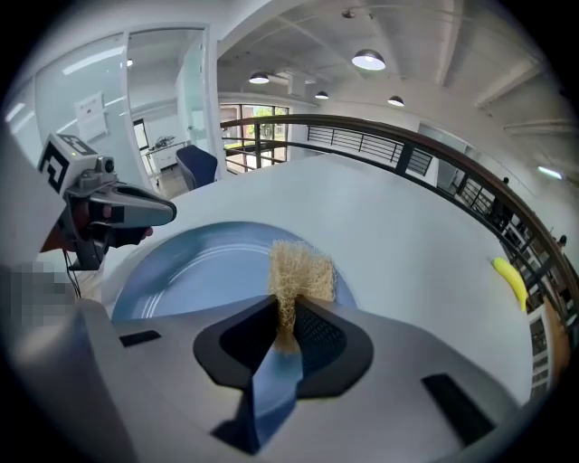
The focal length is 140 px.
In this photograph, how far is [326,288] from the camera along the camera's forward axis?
0.115 m

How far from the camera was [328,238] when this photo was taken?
21.3cm

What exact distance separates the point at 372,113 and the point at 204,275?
697.6 cm

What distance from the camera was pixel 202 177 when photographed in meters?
0.908

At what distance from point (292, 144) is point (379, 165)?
719 millimetres

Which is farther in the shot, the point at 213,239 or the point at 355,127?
the point at 355,127

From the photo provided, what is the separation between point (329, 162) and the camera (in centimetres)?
56.4

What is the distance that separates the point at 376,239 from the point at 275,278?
0.643 ft

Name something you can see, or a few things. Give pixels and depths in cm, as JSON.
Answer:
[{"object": "straw-coloured sponge", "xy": [300, 269], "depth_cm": 11.0}, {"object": "blue plate", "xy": [209, 272], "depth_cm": 15.2}]

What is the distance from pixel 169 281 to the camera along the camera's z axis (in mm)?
134

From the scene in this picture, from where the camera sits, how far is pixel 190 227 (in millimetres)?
219

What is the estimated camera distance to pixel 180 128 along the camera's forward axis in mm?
2420

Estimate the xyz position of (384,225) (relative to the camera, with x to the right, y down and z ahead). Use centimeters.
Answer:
(18.9, -0.7, 24.3)

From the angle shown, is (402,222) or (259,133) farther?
(259,133)

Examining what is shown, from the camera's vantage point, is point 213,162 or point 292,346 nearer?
point 292,346

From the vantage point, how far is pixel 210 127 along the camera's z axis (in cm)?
143.4

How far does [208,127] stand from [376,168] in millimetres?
2032

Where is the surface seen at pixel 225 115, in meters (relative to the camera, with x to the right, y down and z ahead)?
(-2.343, -4.180, 3.887)
